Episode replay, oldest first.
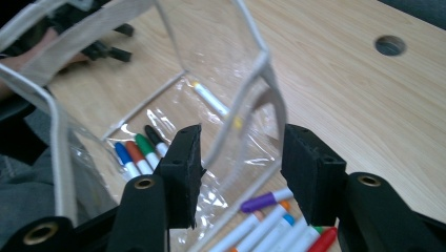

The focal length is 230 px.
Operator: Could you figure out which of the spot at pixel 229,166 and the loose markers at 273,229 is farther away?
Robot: Between the spot at pixel 229,166 and the loose markers at 273,229, the one lying at greater depth is the spot at pixel 229,166.
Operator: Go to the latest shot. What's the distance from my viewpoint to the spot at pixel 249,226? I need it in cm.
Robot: The range from the camera to the spot at pixel 249,226 is 29.1 centimetres.
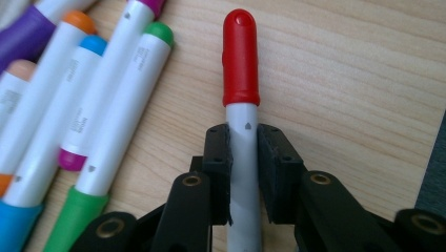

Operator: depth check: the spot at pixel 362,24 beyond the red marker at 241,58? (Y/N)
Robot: Y.
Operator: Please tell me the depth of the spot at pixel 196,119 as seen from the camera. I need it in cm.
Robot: The photo places the spot at pixel 196,119 at a depth of 11.8 centimetres.
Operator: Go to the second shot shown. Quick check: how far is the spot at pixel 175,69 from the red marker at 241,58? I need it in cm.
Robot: A straight line from the spot at pixel 175,69 to the red marker at 241,58 would be 4.7 centimetres long.
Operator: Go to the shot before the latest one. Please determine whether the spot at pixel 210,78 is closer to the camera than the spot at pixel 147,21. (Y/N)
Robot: Y.
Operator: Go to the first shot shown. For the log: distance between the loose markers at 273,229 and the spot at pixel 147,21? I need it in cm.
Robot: The distance from the loose markers at 273,229 to the spot at pixel 147,21 is 48.2 centimetres.
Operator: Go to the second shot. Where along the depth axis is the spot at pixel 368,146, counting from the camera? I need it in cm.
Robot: The spot at pixel 368,146 appears at a camera distance of 11.0 centimetres.
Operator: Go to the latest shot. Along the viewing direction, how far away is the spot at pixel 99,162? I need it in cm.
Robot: The distance from the camera to the spot at pixel 99,162 is 10.4 centimetres.
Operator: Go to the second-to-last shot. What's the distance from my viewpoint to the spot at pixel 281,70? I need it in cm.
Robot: The spot at pixel 281,70 is at a depth of 40.3 centimetres.
